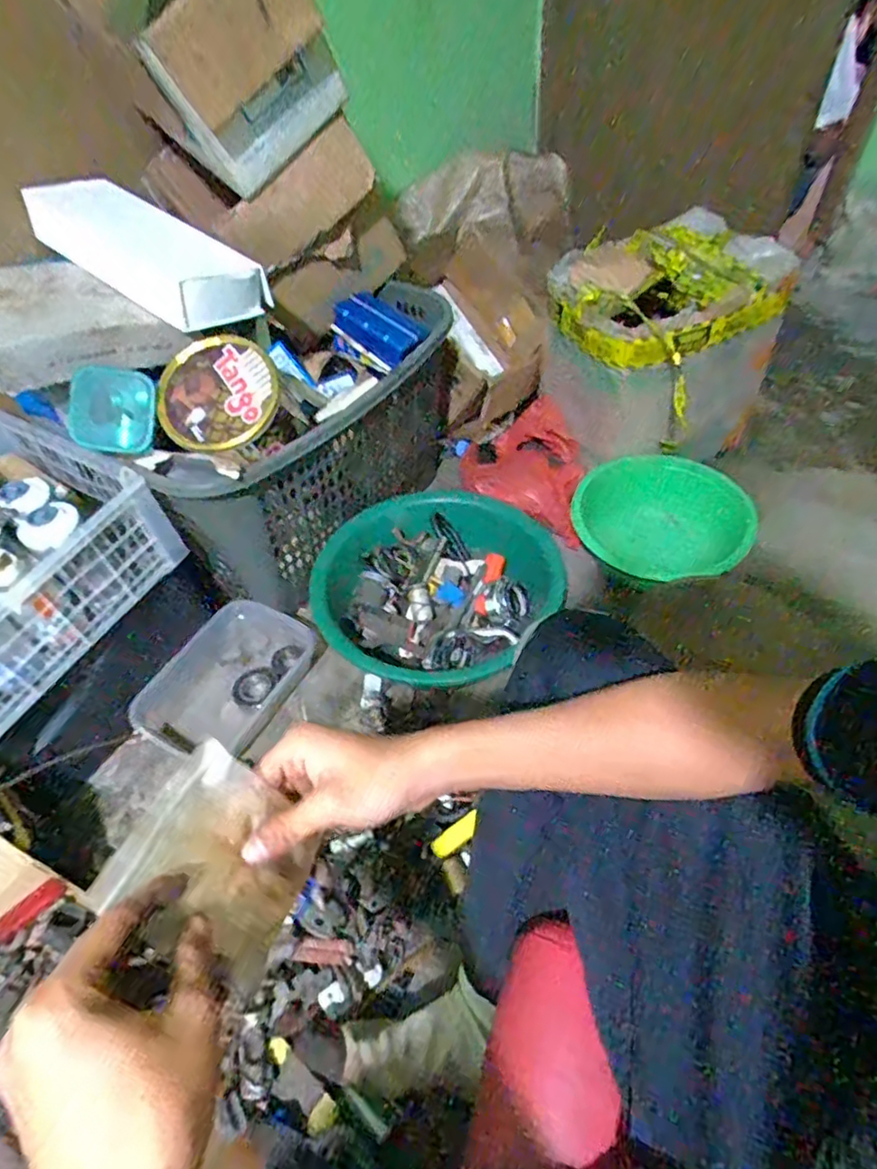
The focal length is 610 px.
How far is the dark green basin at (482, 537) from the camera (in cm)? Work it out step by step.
Edge pixels: (308, 590), (567, 590)
Real size ≈ 39.9 cm
Size in pixels = 567 - 308 = 259 px
Depth = focal length * real size / size in pixels = 610 * 39.9 / 259 = 94.0 cm
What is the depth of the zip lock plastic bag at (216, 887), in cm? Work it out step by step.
Edge pixels: (266, 785), (159, 953)
Real size ≈ 11.1 cm
Size in pixels = sqrt((266 - 159)^2 + (953 - 785)^2) = 199 px
Depth = focal length * real size / size in pixels = 610 * 11.1 / 199 = 34.0 cm
